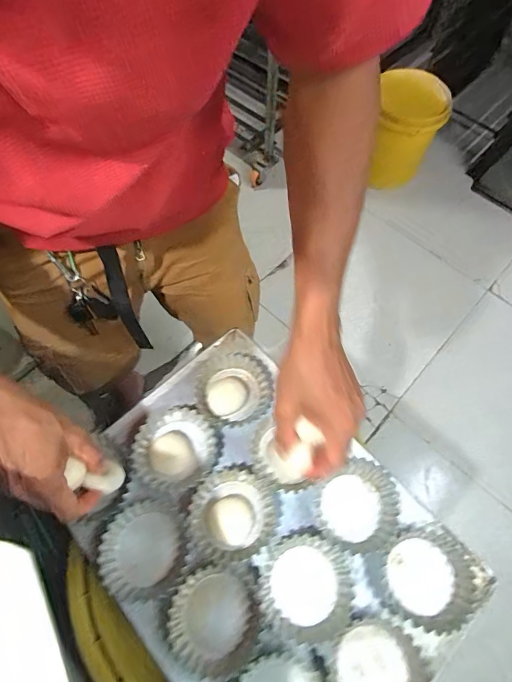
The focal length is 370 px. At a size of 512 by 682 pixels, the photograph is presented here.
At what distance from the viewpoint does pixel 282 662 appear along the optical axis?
40.5 cm

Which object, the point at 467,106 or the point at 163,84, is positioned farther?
the point at 467,106

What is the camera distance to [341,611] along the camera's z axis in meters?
0.417

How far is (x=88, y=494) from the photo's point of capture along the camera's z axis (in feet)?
1.261

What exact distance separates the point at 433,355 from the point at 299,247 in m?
1.063

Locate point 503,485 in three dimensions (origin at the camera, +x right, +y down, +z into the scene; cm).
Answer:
(88.7, 51.8, 133.8)

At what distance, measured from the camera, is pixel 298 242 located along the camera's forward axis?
13.11 inches

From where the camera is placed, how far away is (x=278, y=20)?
0.255m

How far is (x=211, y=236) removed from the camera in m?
0.560

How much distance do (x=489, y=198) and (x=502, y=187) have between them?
0.260 feet

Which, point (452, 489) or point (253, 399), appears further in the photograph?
point (452, 489)

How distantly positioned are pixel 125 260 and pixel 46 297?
0.131m

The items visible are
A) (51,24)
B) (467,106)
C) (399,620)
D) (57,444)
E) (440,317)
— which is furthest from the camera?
(467,106)

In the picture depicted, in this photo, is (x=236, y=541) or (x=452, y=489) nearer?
(x=236, y=541)

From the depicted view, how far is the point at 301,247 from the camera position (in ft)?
1.080

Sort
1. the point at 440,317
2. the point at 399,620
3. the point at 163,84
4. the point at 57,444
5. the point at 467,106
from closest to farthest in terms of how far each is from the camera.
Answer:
the point at 163,84, the point at 57,444, the point at 399,620, the point at 440,317, the point at 467,106

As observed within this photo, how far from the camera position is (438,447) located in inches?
42.77

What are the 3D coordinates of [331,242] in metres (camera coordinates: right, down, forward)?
(0.063, -0.083, 0.313)

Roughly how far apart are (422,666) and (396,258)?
1238mm

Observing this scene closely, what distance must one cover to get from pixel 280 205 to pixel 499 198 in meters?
0.907

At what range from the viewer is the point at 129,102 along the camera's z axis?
22.4cm

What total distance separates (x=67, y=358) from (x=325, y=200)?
50.3cm

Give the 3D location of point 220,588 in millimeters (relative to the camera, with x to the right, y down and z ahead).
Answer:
(-41, 286, 432)
